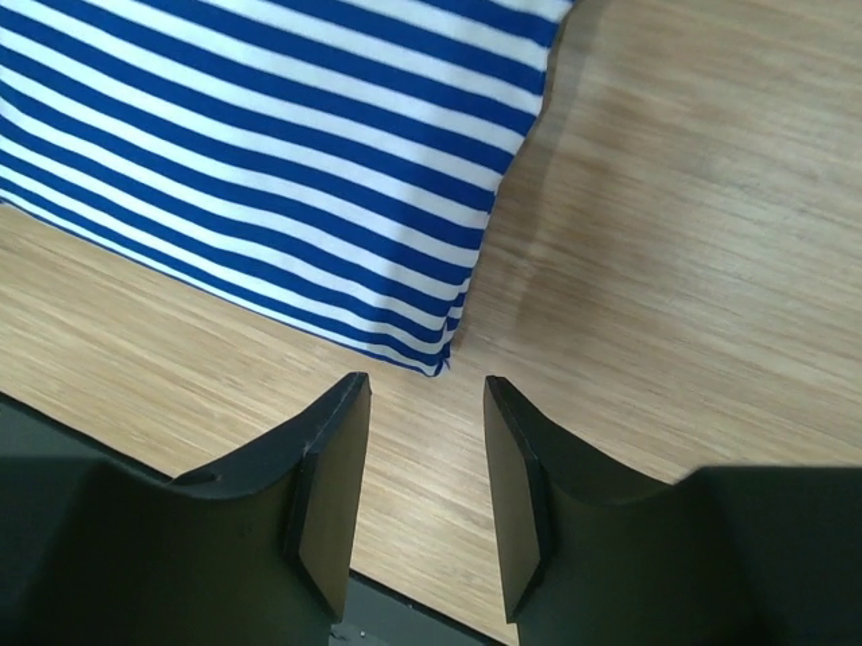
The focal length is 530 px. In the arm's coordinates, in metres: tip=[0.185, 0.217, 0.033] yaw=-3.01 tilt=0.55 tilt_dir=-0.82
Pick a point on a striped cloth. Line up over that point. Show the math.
Striped cloth: pixel (301, 158)
Spot straight below the gripper: (428, 378)
Error right in the picture ~ -0.029 m
Error up in the picture ~ 0.061 m
Picture right, in the arm's axes = (cos(yaw), sin(yaw)) = (cos(-3.01), sin(-3.01)) = (-0.991, -0.131)
Picture up, in the arm's axes = (-sin(yaw), cos(yaw)) = (0.131, -0.991)
Move = error right * picture right + error up * picture up = -0.029 * (-0.991, -0.131) + 0.061 * (0.131, -0.991) = (0.037, -0.057) m
Target = tip + move = (0.185, 0.217) + (0.037, -0.057) = (0.222, 0.160) m
Distance to move = sqrt(0.037**2 + (-0.057)**2) = 0.068 m
Lined up already (within 0.02 m)? 0.068 >= 0.02, so no
